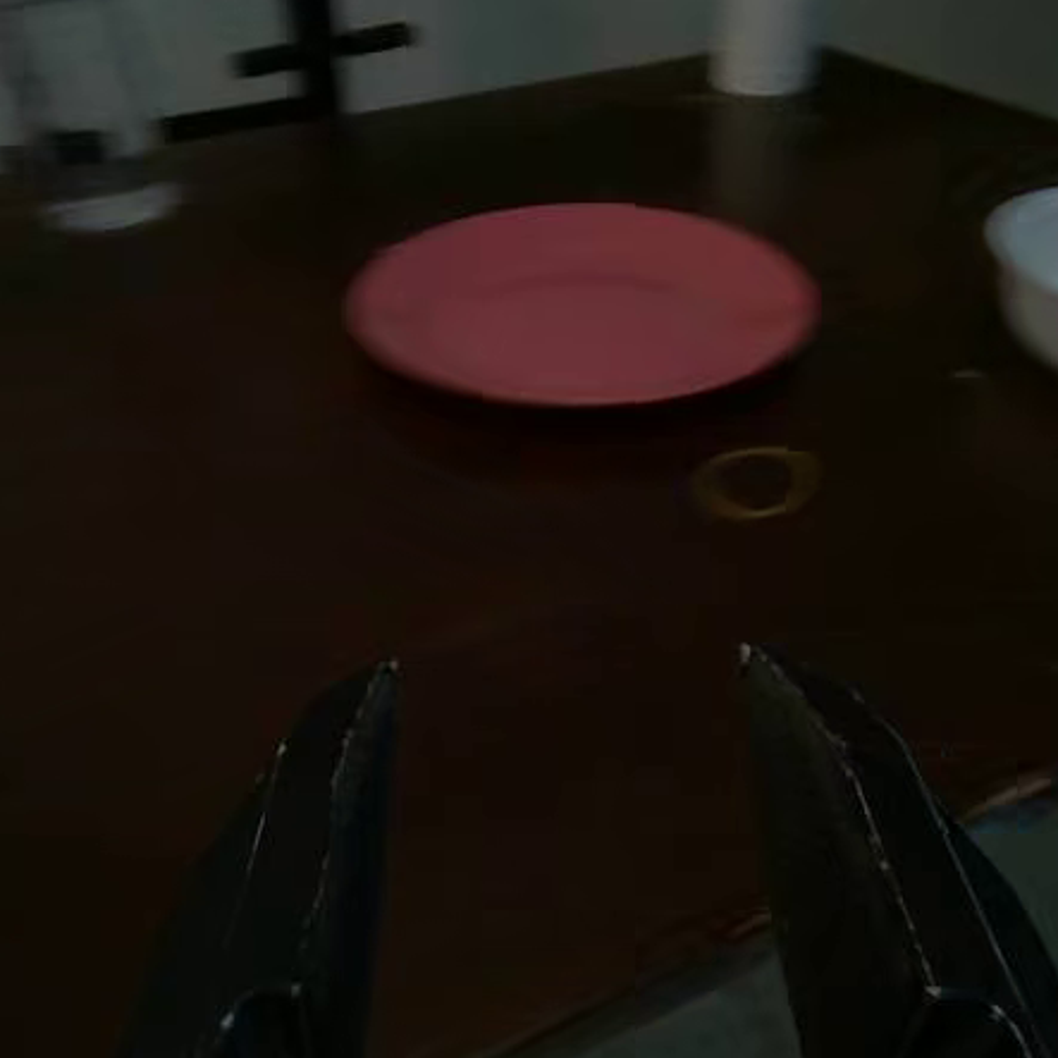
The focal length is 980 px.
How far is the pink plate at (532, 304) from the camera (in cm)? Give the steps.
True size ≈ 21.3 cm
Endpoints: (347, 304), (815, 304)
Size in pixels = 815 - 347 = 468 px
Distance from the camera = focal length · true size / size in pixels = 980 · 21.3 / 468 = 44.6 cm
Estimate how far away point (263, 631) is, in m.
0.32
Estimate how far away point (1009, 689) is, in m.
0.28
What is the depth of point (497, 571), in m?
0.33
